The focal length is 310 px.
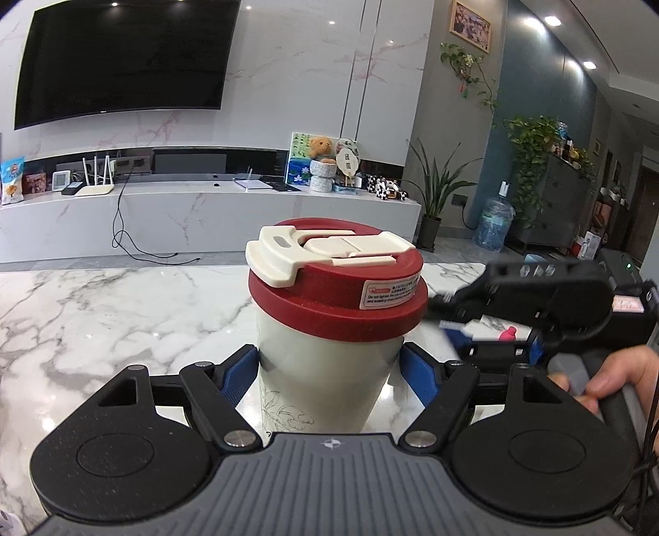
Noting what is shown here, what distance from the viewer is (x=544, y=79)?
197.3cm

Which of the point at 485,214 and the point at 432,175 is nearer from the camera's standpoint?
the point at 432,175

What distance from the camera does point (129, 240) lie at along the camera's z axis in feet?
4.12

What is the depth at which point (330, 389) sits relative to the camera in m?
0.12

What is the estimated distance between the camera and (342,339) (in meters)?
0.10

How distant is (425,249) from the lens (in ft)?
6.61

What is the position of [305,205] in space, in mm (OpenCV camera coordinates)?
(-130, -361, 1547)

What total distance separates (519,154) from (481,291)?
2784 millimetres

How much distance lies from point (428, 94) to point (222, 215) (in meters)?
1.55

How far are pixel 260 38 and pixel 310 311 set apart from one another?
1.74 metres

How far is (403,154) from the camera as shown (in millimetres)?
1901

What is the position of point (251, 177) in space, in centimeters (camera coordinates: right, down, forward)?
(-44.3, -54.9, 161.7)

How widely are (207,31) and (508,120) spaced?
231.0 centimetres

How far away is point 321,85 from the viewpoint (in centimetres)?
149.6

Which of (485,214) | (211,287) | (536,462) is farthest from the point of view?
(485,214)

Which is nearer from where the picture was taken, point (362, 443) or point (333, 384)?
point (362, 443)

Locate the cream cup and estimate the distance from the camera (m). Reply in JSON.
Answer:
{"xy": [325, 371], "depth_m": 0.112}

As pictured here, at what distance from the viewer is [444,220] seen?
2337mm
